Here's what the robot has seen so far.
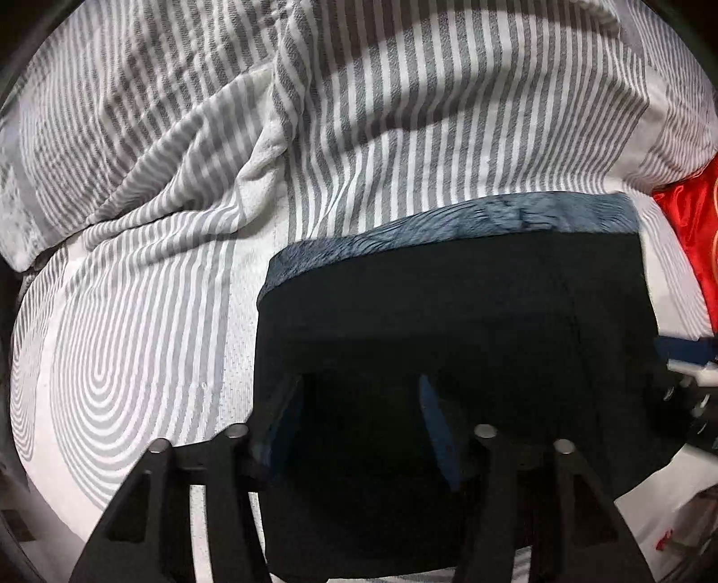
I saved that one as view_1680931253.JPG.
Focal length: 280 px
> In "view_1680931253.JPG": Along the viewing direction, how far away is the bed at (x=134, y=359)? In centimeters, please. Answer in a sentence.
Relative to the camera, the bed at (x=134, y=359) sits at a depth of 18.1 centimeters.
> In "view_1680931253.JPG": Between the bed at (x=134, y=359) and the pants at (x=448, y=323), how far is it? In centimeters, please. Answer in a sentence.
In the real scene, the pants at (x=448, y=323) and the bed at (x=134, y=359) are separated by 25.7 centimeters, point to point.
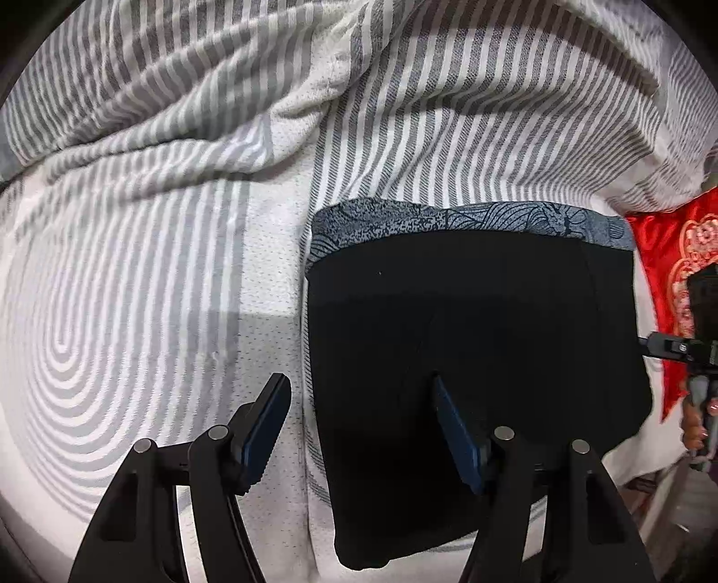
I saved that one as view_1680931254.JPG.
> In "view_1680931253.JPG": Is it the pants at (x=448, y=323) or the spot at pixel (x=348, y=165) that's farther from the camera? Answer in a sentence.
Between the pants at (x=448, y=323) and the spot at pixel (x=348, y=165), the more distant from the lens is the spot at pixel (x=348, y=165).
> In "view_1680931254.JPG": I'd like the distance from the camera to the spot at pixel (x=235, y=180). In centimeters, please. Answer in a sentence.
Looking through the camera, the spot at pixel (x=235, y=180) is about 18.1 centimeters away.
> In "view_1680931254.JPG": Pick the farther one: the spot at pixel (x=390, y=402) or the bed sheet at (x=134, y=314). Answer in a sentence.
Of the spot at pixel (x=390, y=402) and the bed sheet at (x=134, y=314), the camera is farther from the bed sheet at (x=134, y=314).
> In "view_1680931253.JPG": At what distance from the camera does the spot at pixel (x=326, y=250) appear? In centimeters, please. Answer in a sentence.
The depth of the spot at pixel (x=326, y=250) is 14.5 centimeters.
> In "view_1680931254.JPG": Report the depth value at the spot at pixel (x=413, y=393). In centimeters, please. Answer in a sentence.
The spot at pixel (x=413, y=393) lies at roughly 11.4 centimeters from the camera.
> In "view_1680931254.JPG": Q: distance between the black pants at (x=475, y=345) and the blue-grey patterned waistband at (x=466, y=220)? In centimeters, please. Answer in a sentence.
The real-world distance between the black pants at (x=475, y=345) and the blue-grey patterned waistband at (x=466, y=220) is approximately 6.4 centimeters.
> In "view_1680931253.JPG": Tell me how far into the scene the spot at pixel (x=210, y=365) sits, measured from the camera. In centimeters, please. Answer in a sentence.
In camera coordinates, the spot at pixel (x=210, y=365) has a depth of 18.9 centimeters.
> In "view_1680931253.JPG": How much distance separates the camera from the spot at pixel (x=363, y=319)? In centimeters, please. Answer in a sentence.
The distance from the camera to the spot at pixel (x=363, y=319) is 12.5 centimeters.
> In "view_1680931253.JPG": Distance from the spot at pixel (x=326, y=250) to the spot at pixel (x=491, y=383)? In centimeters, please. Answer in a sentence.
As the crow flies, the spot at pixel (x=491, y=383) to the spot at pixel (x=326, y=250) is 10.5 centimeters.
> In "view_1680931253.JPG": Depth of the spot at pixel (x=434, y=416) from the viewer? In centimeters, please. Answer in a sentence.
The spot at pixel (x=434, y=416) has a depth from the camera of 8.8 centimeters.
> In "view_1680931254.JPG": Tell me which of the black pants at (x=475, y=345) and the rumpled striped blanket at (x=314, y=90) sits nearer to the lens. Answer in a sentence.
Depth-wise, of the black pants at (x=475, y=345) and the rumpled striped blanket at (x=314, y=90), the nearer is the black pants.
